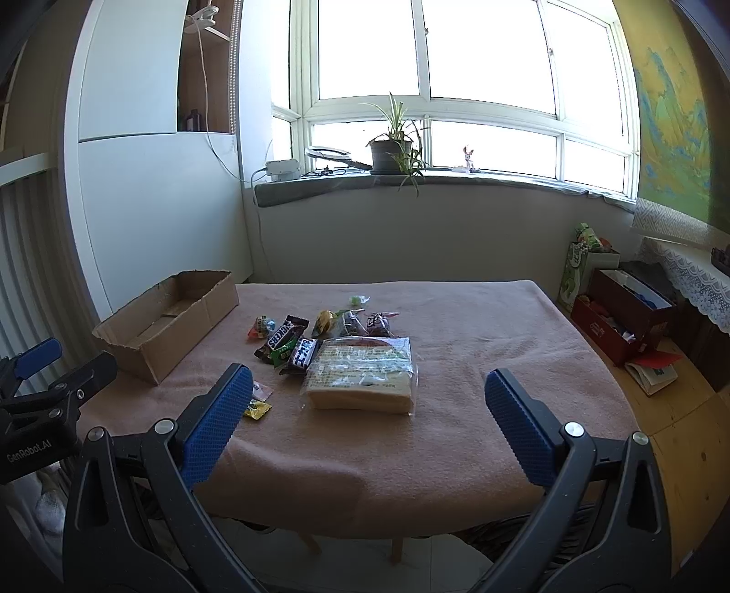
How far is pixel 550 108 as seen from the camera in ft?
3.986

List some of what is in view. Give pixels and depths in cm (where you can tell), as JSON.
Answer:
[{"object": "empty cardboard box", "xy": [168, 319]}, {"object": "book", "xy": [652, 370]}, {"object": "potted plant", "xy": [388, 151], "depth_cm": 80.8}, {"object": "pink cloth", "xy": [479, 356], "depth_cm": 32.8}, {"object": "yellow candy", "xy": [256, 409], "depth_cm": 26.1}, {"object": "dark bar", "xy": [303, 353], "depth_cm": 33.0}]

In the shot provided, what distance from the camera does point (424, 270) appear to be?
0.920 metres

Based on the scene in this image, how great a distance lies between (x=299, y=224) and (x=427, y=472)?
836mm

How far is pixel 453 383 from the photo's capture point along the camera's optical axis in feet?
0.948

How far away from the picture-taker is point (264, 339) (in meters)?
0.390

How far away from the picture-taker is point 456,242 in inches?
34.41

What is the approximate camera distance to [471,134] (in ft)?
4.475

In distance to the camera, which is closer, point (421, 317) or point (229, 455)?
point (229, 455)

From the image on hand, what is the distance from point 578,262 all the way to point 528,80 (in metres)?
1.287

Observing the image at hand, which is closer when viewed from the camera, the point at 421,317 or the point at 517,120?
the point at 421,317

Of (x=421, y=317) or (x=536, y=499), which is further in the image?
(x=421, y=317)

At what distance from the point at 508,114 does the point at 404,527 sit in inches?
72.15

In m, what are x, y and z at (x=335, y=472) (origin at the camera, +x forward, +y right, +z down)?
(0.198, -0.026, 0.154)

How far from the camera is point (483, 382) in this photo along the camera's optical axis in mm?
286

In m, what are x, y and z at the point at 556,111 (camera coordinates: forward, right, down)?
(1.203, 1.201, -1.121)

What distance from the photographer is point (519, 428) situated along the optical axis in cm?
7.3

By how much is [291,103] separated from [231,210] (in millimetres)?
949
